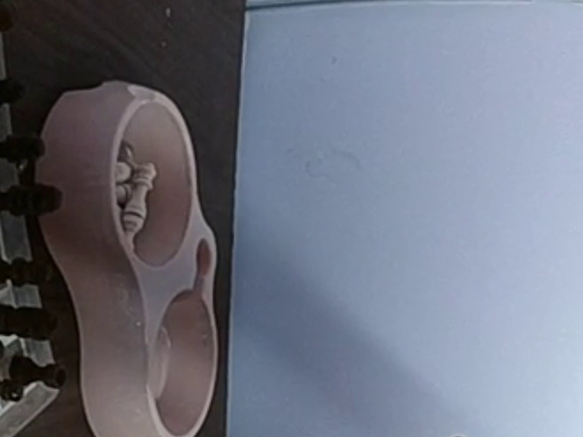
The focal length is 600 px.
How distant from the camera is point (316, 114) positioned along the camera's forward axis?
2.631 ft

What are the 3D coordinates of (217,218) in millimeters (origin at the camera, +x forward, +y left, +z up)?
(679, 85, 0)

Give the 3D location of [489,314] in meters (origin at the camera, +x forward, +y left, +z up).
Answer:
(0.712, -0.248, -0.119)

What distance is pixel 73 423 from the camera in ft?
1.296

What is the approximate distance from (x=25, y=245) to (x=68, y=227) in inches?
2.06

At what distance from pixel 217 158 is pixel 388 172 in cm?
23.0

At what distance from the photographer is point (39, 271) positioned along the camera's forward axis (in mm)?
278

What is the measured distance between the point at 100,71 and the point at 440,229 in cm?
47.1

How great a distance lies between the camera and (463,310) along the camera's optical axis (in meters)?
0.721

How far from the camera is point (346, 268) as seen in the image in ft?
2.501

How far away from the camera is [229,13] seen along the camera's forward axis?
714 mm

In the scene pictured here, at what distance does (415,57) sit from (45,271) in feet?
2.070

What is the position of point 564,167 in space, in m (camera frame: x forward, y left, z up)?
(0.716, -0.352, 0.068)

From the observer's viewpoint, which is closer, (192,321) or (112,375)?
(112,375)

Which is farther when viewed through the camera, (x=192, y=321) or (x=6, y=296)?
(x=192, y=321)

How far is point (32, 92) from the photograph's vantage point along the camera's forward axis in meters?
0.358

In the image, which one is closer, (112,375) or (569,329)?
(112,375)

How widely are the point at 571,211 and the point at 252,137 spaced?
1.435ft

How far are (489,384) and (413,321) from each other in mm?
127

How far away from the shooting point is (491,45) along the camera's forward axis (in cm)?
76.1

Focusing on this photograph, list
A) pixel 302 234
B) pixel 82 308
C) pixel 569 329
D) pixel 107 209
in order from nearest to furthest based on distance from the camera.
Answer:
pixel 107 209
pixel 82 308
pixel 569 329
pixel 302 234

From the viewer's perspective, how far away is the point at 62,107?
38.0 centimetres

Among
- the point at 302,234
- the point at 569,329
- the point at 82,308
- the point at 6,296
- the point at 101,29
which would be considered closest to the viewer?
the point at 6,296
